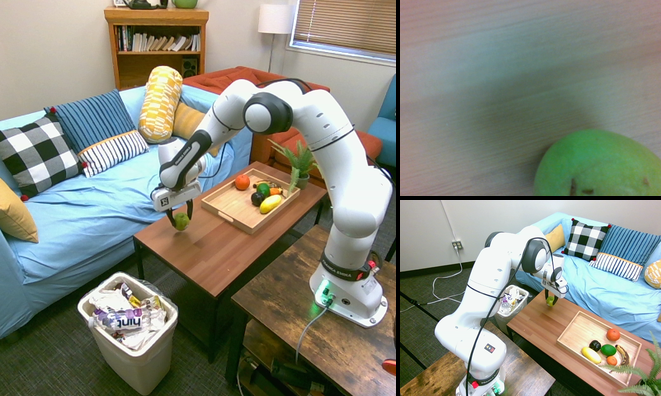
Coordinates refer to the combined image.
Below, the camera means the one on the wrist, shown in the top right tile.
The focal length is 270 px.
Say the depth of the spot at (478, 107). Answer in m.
0.159 meters.
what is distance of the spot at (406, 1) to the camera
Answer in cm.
14.6 centimeters.
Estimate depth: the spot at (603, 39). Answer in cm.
15.6 centimeters.
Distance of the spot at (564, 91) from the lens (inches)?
6.3 inches.
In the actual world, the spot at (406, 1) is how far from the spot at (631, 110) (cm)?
14.3 centimeters.
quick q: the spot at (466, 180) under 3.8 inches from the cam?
No.
